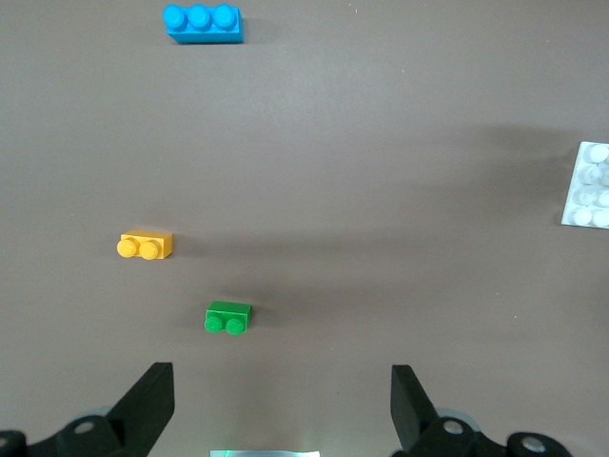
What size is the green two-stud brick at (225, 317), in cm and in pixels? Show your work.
True size ≈ 6.7 cm
Edges: (205, 315), (250, 320)
Size in pixels = sqrt((250 - 205)^2 + (320 - 315)^2) = 45 px
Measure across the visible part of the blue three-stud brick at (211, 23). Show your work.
True size ≈ 9.5 cm
Edges: (165, 23), (242, 23)
Size in pixels = 242 - 165 = 77 px
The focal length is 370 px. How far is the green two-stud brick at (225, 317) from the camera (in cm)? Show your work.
Depth = focal length * true size / size in pixels = 370 * 6.7 / 45 = 55.1 cm
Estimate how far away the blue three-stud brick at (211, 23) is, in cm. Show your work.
Depth = focal length * true size / size in pixels = 370 * 9.5 / 77 = 45.6 cm
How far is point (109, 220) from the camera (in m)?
0.56
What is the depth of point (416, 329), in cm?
60.7
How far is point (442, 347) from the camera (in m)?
0.61
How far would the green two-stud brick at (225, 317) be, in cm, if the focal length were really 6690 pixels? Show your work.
Depth = focal length * true size / size in pixels = 6690 * 6.7 / 45 = 996.1 cm
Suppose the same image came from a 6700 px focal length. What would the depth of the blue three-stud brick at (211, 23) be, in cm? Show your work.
Depth = focal length * true size / size in pixels = 6700 * 9.5 / 77 = 826.6 cm
